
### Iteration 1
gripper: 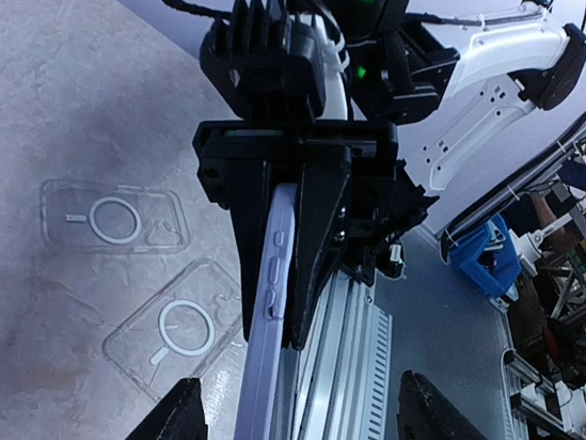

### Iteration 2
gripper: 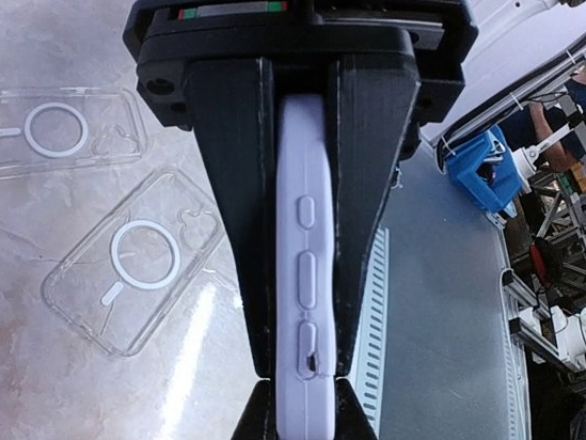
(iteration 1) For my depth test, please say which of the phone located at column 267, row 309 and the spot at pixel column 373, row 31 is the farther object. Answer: The spot at pixel column 373, row 31 lies farther out.
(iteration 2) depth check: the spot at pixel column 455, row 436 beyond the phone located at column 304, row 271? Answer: Yep.
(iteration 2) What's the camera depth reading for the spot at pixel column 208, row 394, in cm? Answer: It's 24.7cm away.
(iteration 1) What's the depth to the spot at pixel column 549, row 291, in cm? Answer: Roughly 331.6cm from the viewpoint.
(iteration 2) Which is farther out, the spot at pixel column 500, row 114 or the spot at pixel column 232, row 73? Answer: The spot at pixel column 500, row 114 is the more distant one.
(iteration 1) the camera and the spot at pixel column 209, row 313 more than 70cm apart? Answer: Nope.
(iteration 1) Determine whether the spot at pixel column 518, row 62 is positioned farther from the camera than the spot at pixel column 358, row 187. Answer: Yep.
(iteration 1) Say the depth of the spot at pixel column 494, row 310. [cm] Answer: That's 82.1cm.
